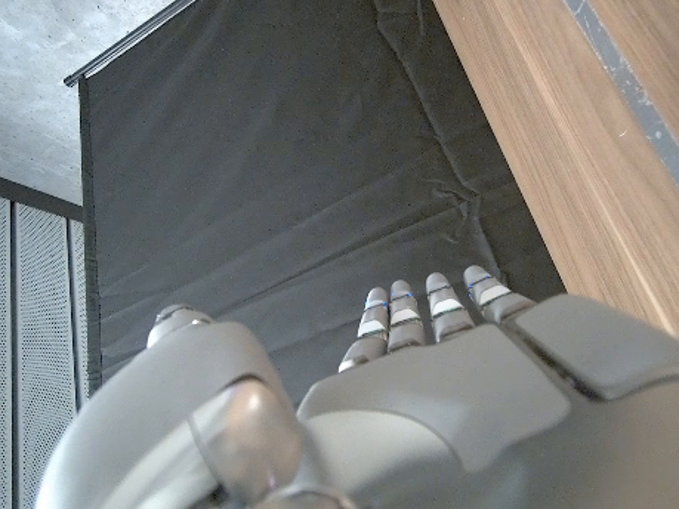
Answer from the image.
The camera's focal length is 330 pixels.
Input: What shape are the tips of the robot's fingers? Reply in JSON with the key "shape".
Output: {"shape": "rounded"}
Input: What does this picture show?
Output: A grey robotic hand is seen up close in front of a large dark cloth, with a wood-grain surface to one side.
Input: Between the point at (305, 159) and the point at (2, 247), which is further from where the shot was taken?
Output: The point at (2, 247)
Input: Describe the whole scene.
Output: A grey robot hand with its fingers pointing up fills the lower part of the view. Behind it is a wrinkled, dark sheet of fabric with a bar along its edge at the upper left. A brown wood-grain surface is on the right, and a perforated light grey panel and a mottled grey surface are on the left.
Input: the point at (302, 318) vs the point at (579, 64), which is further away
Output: The point at (302, 318)
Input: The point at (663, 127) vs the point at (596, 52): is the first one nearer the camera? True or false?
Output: True
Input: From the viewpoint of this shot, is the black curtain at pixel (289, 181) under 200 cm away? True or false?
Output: True
